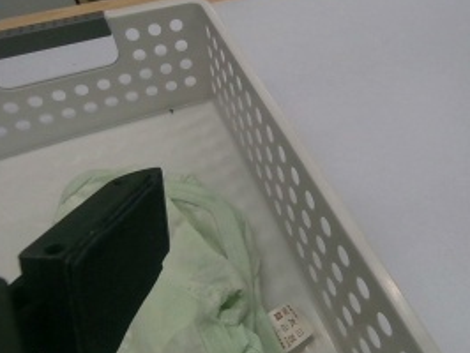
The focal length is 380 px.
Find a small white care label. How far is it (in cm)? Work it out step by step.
Location: (292, 325)
Opposite edges: (277, 307), (301, 344)
Apparent size = √((301 − 277)² + (344 − 307)²) = 44 px
Real size ≈ 2.2 cm
Depth = focal length × real size ÷ apparent size = 380 × 2.2 ÷ 44 = 19.0 cm
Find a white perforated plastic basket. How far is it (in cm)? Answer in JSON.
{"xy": [144, 94], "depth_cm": 28.6}
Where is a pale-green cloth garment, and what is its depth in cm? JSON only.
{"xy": [200, 329], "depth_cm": 16.8}
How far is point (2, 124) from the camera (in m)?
0.255
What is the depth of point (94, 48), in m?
0.356
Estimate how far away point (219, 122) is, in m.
0.296
